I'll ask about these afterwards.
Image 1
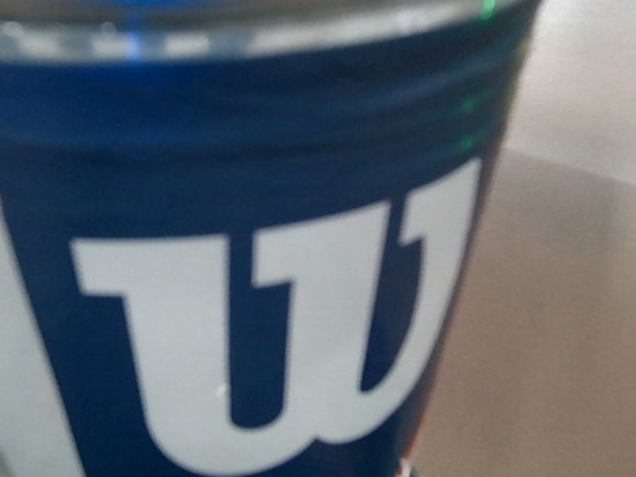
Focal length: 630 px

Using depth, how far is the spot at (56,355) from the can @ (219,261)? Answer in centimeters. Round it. roughly 2 cm
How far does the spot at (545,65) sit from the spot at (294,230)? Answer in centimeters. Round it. roughly 56 cm
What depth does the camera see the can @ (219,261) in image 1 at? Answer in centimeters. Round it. roughly 6 cm
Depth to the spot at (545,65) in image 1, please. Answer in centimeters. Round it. roughly 57 cm
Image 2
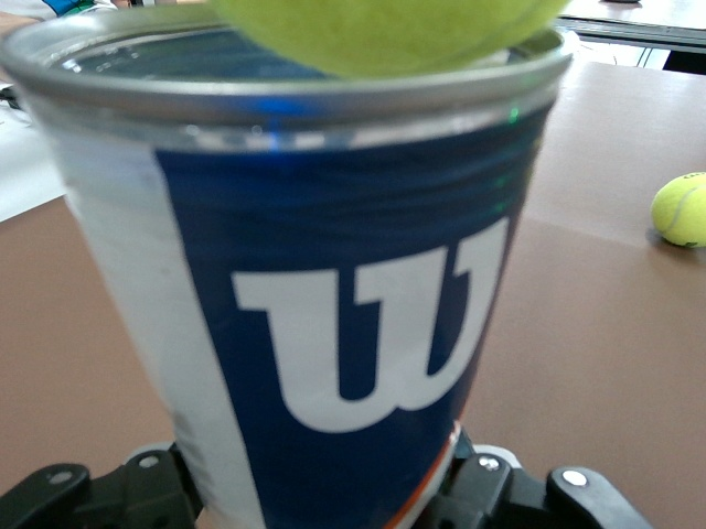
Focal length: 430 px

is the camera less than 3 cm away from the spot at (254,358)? no
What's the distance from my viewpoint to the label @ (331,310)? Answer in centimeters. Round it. roughly 6 cm
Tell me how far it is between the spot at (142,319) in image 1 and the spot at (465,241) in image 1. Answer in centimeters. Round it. roughly 6 cm
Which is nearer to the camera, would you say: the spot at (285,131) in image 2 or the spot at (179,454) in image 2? the spot at (285,131) in image 2
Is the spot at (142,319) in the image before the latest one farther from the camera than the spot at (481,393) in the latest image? no
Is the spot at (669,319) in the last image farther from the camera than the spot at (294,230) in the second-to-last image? yes
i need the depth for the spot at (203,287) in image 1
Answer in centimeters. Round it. roughly 6 cm
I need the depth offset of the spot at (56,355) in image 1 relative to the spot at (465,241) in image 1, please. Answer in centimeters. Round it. roughly -4 cm
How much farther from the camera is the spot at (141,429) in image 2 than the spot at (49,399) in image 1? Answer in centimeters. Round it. 17 cm
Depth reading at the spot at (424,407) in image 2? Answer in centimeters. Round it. roughly 8 cm
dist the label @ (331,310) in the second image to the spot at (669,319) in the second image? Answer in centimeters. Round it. roughly 35 cm
